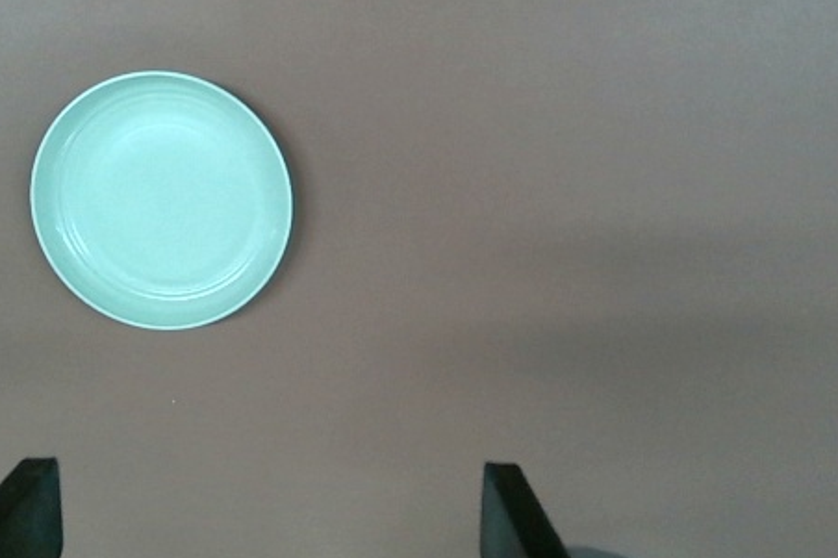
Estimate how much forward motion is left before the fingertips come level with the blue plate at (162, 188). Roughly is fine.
Around 41 centimetres forward.
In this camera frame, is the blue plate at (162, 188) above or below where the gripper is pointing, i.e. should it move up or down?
Looks like up.
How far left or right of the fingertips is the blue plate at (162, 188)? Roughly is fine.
11 centimetres left or so.
